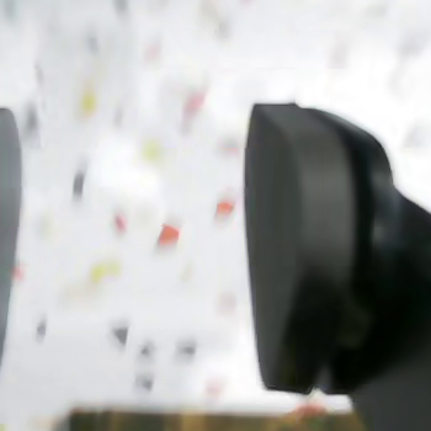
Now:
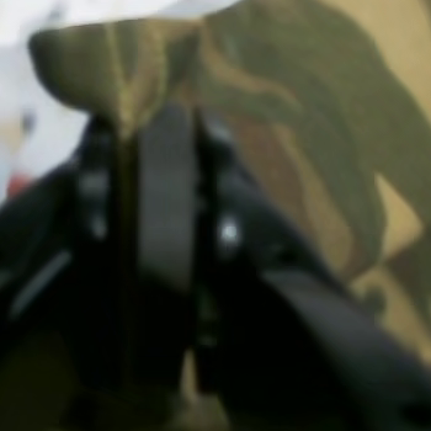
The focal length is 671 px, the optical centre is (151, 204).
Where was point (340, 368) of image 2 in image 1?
on the gripper
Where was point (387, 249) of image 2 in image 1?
out of view
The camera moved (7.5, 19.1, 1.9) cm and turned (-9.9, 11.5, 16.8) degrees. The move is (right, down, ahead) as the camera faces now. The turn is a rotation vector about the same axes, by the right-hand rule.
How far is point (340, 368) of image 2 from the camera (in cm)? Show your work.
Same point in image 1: it moves with the camera, so can't triangulate
Depth ≈ 6.8 cm
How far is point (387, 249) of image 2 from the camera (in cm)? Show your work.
Same point in image 1: out of view, so can't triangulate
Depth ≈ 20.2 cm
